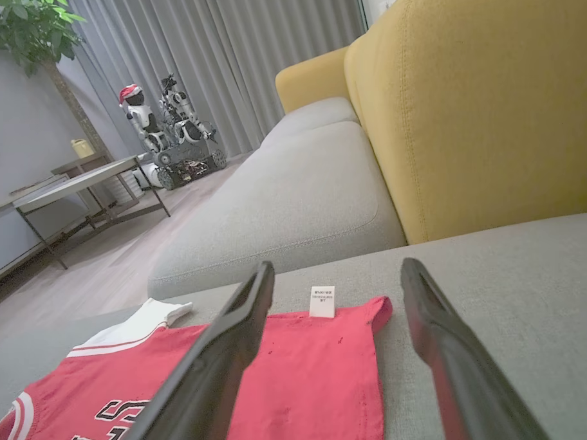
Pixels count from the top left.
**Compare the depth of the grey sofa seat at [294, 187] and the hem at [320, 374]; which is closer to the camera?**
the hem

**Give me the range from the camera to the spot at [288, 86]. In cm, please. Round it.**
approx. 277 cm

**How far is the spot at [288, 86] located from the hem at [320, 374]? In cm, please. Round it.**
approx. 281 cm

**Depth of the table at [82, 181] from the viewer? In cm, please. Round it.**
approx. 205 cm

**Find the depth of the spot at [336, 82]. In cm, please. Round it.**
approx. 259 cm

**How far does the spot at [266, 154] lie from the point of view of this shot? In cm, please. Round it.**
approx. 132 cm

